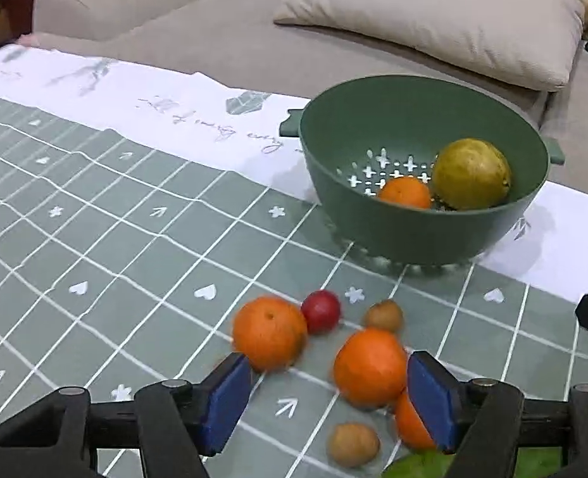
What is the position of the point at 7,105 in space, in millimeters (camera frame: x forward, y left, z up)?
(587, 427, 198)

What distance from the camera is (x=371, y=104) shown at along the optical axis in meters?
0.417

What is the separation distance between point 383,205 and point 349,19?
0.445m

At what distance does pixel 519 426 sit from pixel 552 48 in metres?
0.586

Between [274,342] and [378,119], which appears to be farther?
[378,119]

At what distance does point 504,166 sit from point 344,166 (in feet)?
0.474

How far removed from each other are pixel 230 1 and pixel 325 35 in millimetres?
285

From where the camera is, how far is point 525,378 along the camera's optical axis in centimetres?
27.9

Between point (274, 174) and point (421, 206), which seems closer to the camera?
point (421, 206)

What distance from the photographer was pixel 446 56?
1.855 ft

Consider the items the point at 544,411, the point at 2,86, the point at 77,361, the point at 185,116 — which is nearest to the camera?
the point at 544,411

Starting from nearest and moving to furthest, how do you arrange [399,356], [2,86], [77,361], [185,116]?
1. [399,356]
2. [77,361]
3. [185,116]
4. [2,86]

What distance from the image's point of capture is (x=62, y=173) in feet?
1.483

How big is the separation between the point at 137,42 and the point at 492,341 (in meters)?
0.708

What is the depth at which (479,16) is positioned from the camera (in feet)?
1.773

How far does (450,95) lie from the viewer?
1.337ft

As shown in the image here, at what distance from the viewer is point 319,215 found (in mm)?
396

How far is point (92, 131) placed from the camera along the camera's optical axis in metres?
0.510

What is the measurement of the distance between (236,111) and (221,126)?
0.107 feet

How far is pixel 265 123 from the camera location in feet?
1.649

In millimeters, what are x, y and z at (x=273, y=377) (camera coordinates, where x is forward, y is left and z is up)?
(290, 13, -87)

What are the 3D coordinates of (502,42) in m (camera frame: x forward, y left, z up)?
(0.516, -0.257, 0.249)

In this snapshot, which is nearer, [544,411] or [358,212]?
[544,411]
